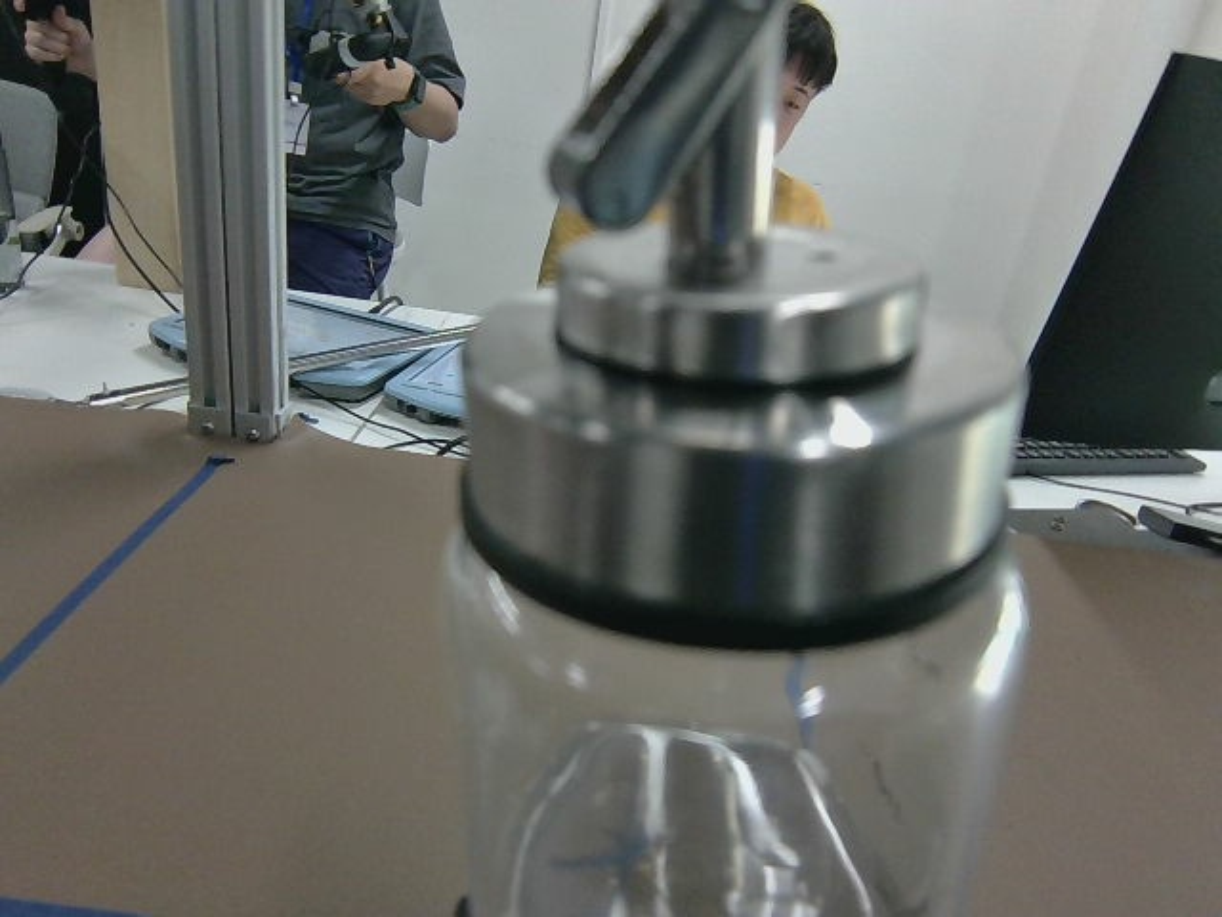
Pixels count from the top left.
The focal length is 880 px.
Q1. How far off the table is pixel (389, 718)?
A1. 0.0 in.

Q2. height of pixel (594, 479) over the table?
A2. 6.1 in.

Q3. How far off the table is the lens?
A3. 12.1 in.

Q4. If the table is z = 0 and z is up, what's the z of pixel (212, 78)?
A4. 9.8 in.

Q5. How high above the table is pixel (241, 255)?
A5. 5.6 in.

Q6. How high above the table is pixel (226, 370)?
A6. 2.3 in.

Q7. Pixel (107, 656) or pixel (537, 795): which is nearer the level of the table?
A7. Pixel (107, 656).

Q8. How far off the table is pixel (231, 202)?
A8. 6.9 in.

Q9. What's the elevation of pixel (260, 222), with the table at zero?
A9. 6.5 in.

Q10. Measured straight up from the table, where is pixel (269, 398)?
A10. 1.6 in.

